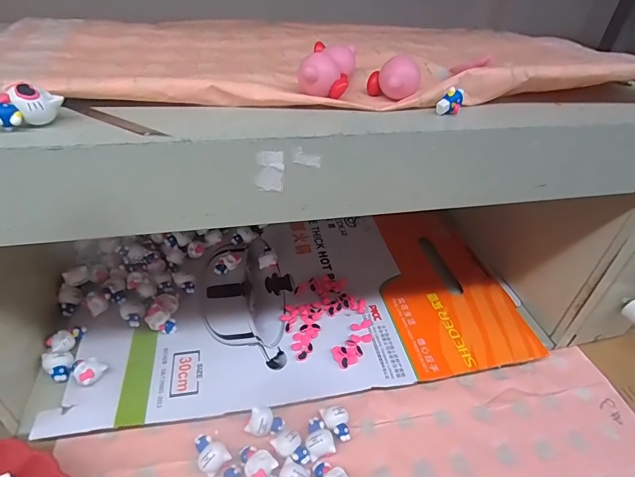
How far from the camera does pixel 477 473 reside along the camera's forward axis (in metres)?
0.357

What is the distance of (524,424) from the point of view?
393 mm

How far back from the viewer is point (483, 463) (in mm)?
365

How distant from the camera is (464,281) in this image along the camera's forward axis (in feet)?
1.728

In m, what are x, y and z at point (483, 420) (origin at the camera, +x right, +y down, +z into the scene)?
(0.166, 0.182, 0.396)

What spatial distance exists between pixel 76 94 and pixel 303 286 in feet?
1.079

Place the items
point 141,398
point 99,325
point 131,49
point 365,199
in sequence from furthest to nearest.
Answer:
point 99,325 → point 141,398 → point 131,49 → point 365,199

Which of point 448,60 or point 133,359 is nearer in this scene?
point 448,60

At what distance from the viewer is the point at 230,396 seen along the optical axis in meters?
0.382

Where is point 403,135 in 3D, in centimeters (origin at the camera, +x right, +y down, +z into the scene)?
(5.4, -6.4, 24.6)

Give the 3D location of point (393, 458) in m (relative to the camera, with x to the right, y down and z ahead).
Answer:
(0.069, 0.200, 0.359)

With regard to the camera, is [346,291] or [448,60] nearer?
[448,60]

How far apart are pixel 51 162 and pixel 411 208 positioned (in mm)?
219

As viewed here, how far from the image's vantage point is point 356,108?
0.267 metres

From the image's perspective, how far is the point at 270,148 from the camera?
228mm

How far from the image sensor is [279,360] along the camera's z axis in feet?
1.374

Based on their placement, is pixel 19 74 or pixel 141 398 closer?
pixel 19 74

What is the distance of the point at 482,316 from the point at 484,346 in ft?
0.141

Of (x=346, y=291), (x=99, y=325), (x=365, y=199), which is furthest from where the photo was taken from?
(x=346, y=291)

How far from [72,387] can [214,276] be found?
191 millimetres

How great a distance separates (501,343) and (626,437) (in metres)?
0.136

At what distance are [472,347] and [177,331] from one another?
32.9cm

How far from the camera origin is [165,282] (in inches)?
18.59
